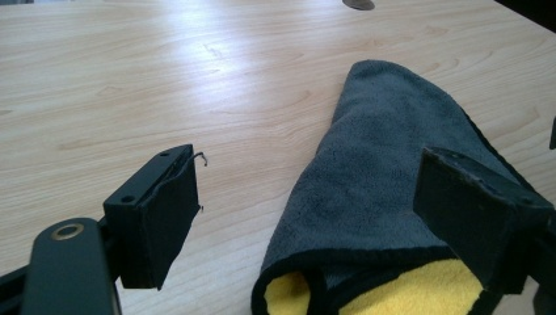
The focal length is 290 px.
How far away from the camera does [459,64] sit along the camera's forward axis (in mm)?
344

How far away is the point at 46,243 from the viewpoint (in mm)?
60

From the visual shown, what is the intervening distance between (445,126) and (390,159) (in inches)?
2.97

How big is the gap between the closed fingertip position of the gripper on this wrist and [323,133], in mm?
144

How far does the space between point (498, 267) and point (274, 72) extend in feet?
0.87

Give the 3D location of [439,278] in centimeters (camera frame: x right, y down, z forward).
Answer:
(9.7, 7.3, 17.0)

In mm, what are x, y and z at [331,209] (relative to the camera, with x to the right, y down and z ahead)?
(33, 32, 178)

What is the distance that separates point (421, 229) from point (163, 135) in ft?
0.66

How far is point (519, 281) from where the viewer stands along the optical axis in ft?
0.22

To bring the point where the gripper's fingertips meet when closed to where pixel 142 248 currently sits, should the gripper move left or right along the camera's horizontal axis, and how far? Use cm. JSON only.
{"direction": "left", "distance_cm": 4.3}

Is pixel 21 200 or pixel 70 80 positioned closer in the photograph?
pixel 21 200

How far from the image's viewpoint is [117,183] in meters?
0.20

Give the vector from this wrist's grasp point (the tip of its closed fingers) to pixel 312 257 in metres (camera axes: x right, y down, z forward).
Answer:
(0.009, 0.052, 0.041)

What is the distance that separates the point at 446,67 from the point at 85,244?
39.0 centimetres

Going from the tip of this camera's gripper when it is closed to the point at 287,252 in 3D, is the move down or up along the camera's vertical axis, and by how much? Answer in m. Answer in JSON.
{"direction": "down", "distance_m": 0.050}

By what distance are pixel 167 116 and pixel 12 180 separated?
0.11m

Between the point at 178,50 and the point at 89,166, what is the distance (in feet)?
0.52

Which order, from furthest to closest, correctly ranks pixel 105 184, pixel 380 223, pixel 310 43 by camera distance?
1. pixel 310 43
2. pixel 105 184
3. pixel 380 223

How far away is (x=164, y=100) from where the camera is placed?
0.839ft

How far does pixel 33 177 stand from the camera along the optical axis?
0.641 ft

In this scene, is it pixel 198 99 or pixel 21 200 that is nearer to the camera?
pixel 21 200

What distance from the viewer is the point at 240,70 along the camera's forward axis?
0.29m

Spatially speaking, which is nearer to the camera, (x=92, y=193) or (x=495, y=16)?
(x=92, y=193)

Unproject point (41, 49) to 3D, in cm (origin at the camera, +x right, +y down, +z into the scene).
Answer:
(-23.8, -10.9, 28.4)

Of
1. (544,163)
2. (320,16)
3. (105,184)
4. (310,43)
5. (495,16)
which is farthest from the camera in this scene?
(495,16)

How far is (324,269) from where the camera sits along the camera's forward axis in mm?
157

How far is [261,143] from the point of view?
0.24 m
